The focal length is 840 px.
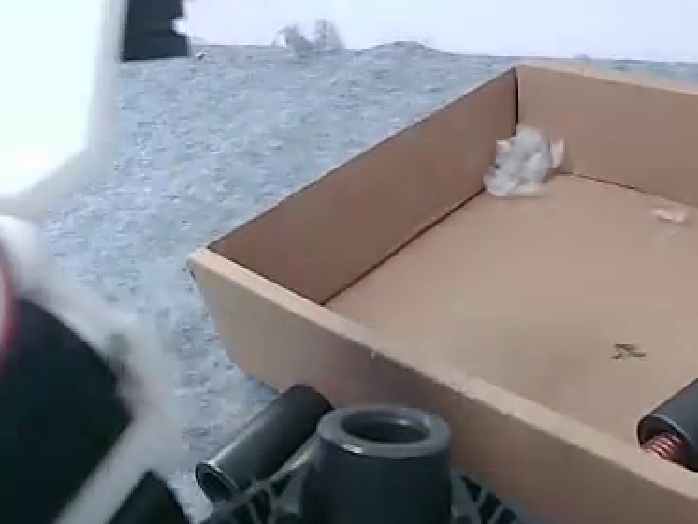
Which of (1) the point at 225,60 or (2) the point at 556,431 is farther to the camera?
(1) the point at 225,60

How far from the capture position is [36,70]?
14.1 cm

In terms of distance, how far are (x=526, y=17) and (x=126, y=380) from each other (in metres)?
0.375

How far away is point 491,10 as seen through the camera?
0.456 metres

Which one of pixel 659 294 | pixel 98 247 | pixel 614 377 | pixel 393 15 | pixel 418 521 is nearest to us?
pixel 418 521

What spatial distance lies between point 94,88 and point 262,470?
10.6 centimetres

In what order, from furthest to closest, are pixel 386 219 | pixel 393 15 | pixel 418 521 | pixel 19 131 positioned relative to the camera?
pixel 393 15 → pixel 386 219 → pixel 19 131 → pixel 418 521

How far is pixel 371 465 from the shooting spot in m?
0.101

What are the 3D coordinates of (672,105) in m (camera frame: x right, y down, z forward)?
(0.106, -0.051, 0.272)

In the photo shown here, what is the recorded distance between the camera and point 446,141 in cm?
29.9

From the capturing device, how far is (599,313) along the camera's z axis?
0.806 ft

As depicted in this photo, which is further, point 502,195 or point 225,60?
point 225,60

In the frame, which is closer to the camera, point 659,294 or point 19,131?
point 19,131

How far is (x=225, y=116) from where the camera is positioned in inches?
17.95

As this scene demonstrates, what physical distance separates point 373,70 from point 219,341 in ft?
0.802

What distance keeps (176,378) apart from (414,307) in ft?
0.251

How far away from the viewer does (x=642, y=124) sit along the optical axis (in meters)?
0.282

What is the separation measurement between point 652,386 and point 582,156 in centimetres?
11.5

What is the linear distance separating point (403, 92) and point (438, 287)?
19.3 centimetres

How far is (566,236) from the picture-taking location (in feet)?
0.927

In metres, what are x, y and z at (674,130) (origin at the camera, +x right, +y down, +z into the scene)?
(0.108, -0.044, 0.275)

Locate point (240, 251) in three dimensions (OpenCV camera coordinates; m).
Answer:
(-0.032, -0.003, 0.253)

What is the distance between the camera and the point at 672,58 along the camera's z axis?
1.353 feet
